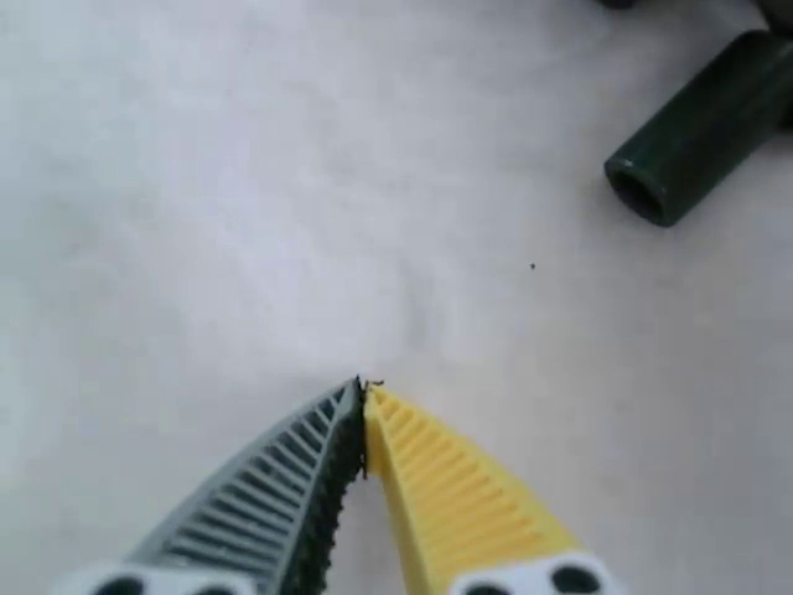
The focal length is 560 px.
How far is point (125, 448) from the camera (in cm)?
15.0
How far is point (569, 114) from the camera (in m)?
0.146
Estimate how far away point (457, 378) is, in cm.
14.3
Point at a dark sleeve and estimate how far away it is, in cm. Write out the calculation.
Position in the image: (700, 130)
Endpoints: (680, 91), (744, 158)
Span in pixels = √((744 − 680)² + (158 − 91)²) = 93 px
True span ≈ 2.2 cm
Depth = focal length × true span ÷ span in pixels = 560 × 2.2 ÷ 93 = 13.2 cm
